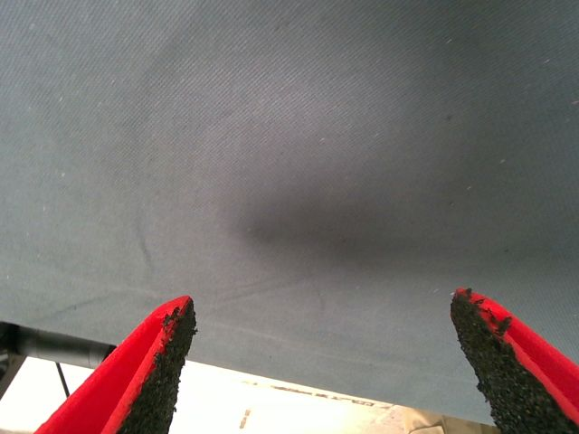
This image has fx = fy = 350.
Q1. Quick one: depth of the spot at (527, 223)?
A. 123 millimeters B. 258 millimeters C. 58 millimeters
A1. A.

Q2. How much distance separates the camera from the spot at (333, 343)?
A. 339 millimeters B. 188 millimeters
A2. B.

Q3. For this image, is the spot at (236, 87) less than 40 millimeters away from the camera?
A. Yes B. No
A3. B.

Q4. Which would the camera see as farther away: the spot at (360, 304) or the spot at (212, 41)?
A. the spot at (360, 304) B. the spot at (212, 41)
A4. A.

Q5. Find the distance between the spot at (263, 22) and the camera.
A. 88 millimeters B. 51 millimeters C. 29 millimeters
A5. A.

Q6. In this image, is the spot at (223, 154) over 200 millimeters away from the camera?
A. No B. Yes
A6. A.

